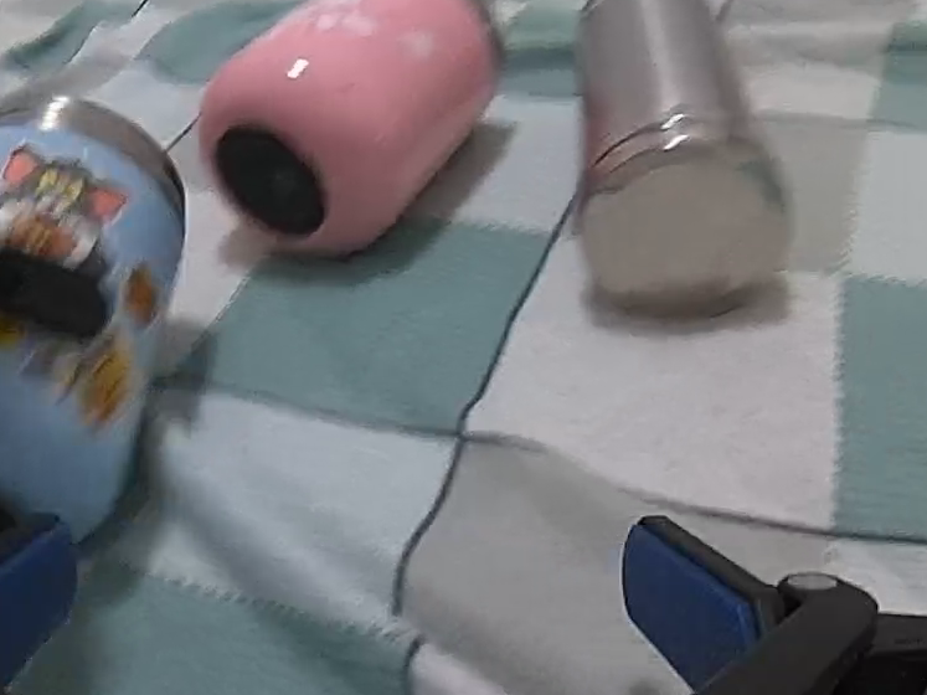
**Question:** For a person facing the camera, which one is on their left, the pink cup or the steel bottle at (675, 144)?
**Answer:** the steel bottle

**Question:** Which way in the image would the pink cup need to slide to cover the steel bottle at (675, 144), left or right?
**Answer:** right

